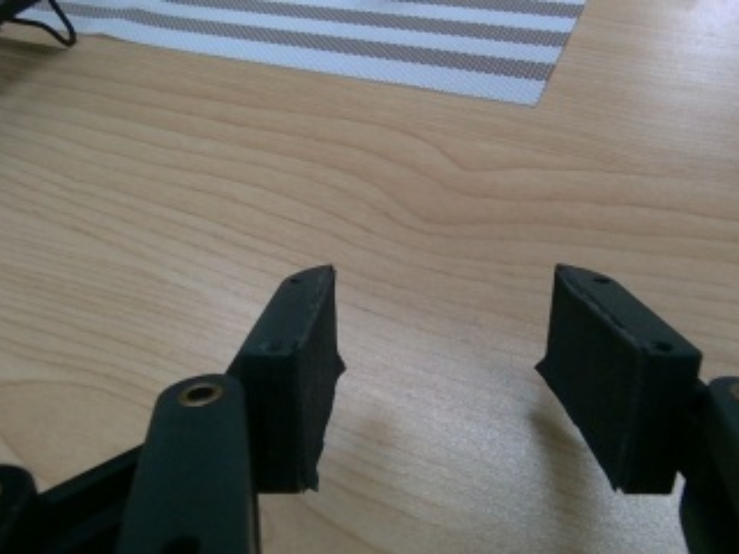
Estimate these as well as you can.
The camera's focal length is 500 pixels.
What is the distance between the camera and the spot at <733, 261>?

approximately 12.9 cm

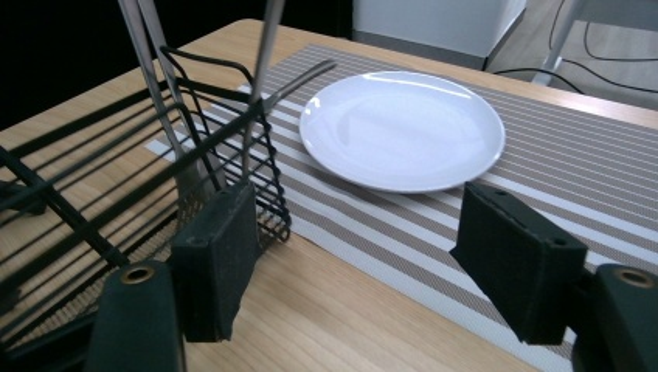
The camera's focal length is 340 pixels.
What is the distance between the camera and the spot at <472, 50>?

approximately 167.4 cm

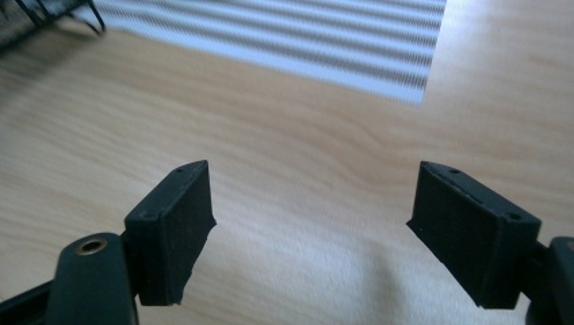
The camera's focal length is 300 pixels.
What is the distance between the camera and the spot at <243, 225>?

approximately 13.4 cm

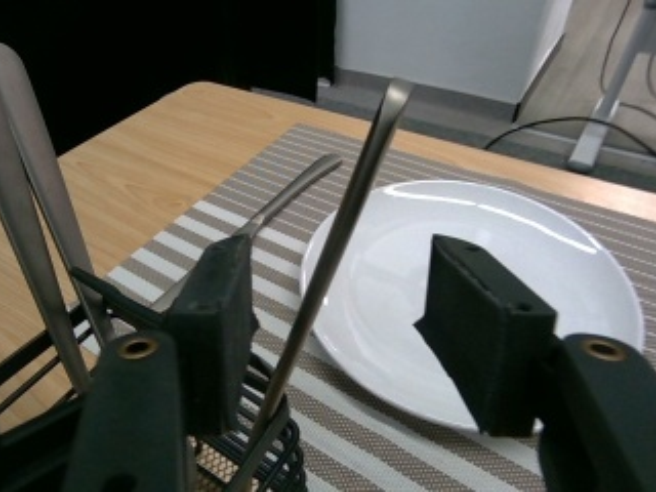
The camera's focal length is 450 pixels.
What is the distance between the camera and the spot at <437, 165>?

approximately 40.7 cm

